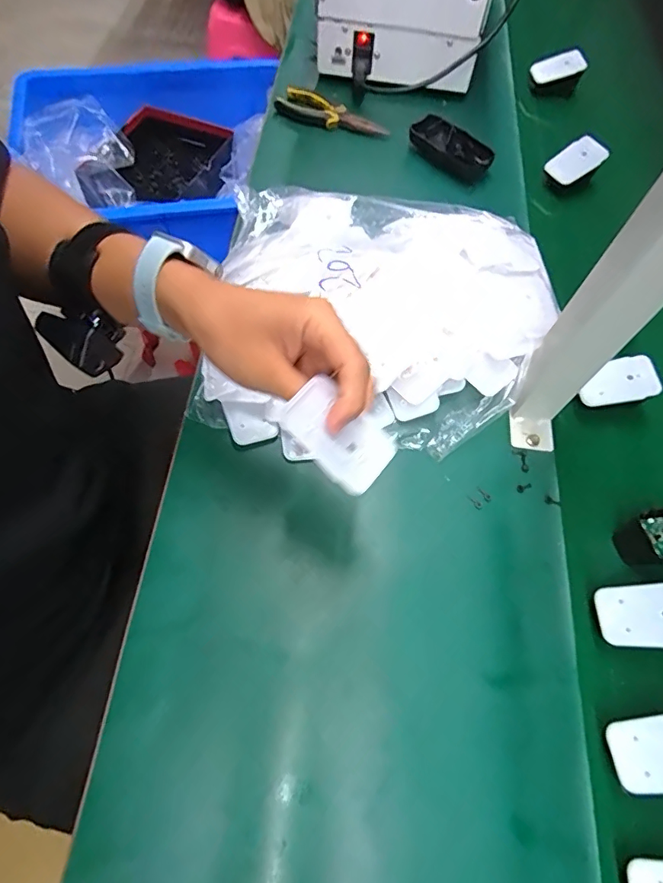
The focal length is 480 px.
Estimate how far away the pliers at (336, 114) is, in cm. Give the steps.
Edge pixels: (274, 100), (388, 132)
True size across the view ≈ 15.9 cm
Size in the image = √((388 − 274)² + (132 − 100)²) = 118 px
Distance from the camera = focal length × true size / size in the image = 480 × 15.9 / 118 = 64.7 cm
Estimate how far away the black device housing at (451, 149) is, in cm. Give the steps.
Edge pixels: (410, 126), (487, 171)
True size across the view ≈ 11.5 cm
Size in the image = √((487 − 410)² + (171 − 126)²) = 89 px
Distance from the camera = focal length × true size / size in the image = 480 × 11.5 / 89 = 62.0 cm
